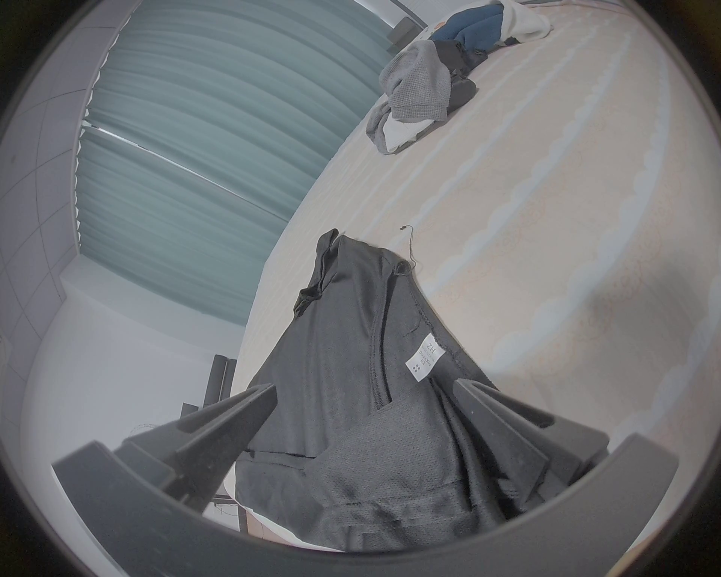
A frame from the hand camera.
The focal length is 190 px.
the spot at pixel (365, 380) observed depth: 17 centimetres
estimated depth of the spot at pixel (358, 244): 24 centimetres
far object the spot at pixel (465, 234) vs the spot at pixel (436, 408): the spot at pixel (465, 234)
